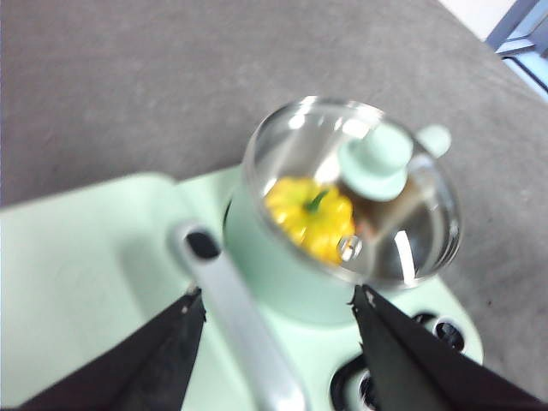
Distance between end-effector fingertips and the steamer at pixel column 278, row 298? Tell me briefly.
157 millimeters, roughly.
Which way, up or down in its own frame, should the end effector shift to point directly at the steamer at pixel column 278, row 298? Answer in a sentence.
In gripper coordinates, pointing straight at the steamer at pixel column 278, row 298 requires the gripper to move down.
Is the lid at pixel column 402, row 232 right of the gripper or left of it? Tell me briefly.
Going by the photo, right.
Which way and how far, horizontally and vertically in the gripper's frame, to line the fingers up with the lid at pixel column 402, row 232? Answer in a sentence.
In gripper coordinates, pointing the fingers straight at the lid at pixel column 402, row 232 calls for a shift of 99 millimeters right and 60 millimeters down.
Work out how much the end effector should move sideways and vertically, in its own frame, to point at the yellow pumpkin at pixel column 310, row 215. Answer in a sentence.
Move the gripper 22 millimeters right and 37 millimeters down.
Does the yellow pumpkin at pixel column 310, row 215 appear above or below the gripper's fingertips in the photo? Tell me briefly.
In the photo, the yellow pumpkin at pixel column 310, row 215 is above the gripper's fingertips.
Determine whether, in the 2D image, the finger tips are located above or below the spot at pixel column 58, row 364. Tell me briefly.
In the 2D image, the finger tips are above the spot at pixel column 58, row 364.
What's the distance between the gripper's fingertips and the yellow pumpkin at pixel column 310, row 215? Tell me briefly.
approx 170 millimeters
